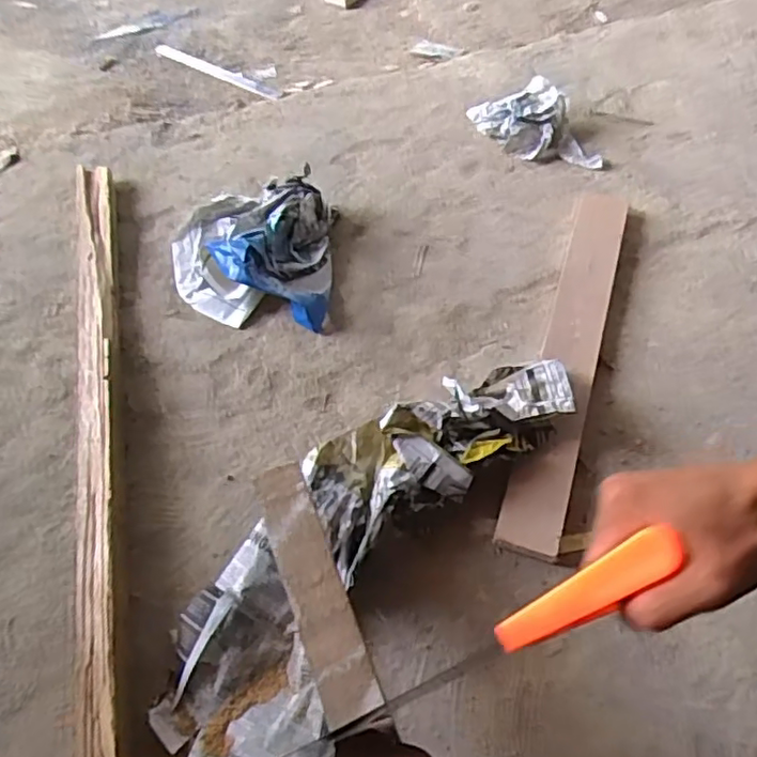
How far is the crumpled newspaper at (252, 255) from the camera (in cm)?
77.1
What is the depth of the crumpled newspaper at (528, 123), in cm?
86.9
